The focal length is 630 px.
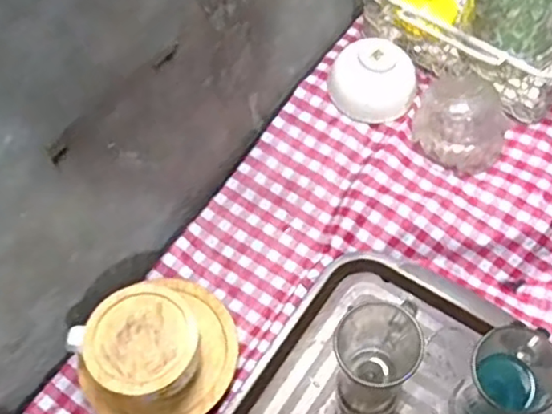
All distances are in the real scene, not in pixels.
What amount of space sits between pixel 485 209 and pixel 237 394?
0.337m

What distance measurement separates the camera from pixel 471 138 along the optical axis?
2.237ft

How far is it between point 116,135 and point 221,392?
26.3 centimetres

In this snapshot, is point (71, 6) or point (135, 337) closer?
point (71, 6)

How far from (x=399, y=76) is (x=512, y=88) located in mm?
132

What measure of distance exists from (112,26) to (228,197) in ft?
0.920

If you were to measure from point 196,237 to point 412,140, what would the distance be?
0.276 metres

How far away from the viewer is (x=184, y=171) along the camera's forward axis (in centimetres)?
70.1

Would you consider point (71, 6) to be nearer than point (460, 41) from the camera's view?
Yes

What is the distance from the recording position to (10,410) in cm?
65.8

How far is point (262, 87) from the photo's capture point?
0.750 meters

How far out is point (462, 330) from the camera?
0.651 m

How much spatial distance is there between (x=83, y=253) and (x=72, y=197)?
0.084 metres

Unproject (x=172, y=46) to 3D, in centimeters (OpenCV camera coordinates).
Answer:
(-8.9, -14.0, 57.5)

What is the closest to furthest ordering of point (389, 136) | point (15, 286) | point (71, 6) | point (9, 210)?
1. point (71, 6)
2. point (9, 210)
3. point (15, 286)
4. point (389, 136)

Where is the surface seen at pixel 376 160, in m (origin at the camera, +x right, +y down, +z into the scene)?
(0.119, -0.054, 0.730)

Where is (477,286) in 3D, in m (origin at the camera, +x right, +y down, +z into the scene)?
(0.227, 0.090, 0.686)

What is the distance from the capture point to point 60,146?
519 millimetres

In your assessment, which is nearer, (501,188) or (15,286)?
(15,286)

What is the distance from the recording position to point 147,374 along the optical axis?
55.2cm

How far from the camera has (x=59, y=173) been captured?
53.3 centimetres

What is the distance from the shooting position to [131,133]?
0.587 m

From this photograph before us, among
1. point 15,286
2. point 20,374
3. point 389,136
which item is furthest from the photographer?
point 389,136
